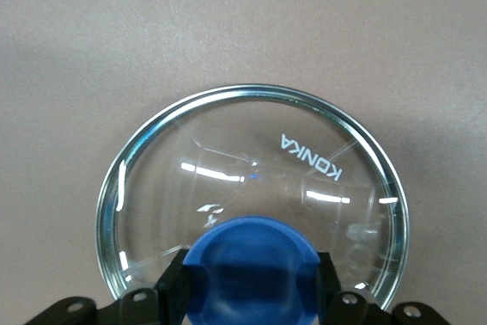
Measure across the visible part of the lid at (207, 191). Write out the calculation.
Real size ~ 16.5 cm
Endpoints: (101, 188), (404, 199)
Size in pixels = sqrt((404 - 101)**2 + (199 - 188)**2) = 303 px
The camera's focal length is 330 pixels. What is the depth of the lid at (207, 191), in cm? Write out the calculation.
Depth = focal length * real size / size in pixels = 330 * 16.5 / 303 = 18.0 cm
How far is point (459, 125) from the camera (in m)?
0.185
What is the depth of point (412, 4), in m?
0.175
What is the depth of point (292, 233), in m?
0.138
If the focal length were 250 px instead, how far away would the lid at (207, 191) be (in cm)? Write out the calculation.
Depth = focal length * real size / size in pixels = 250 * 16.5 / 303 = 13.6 cm
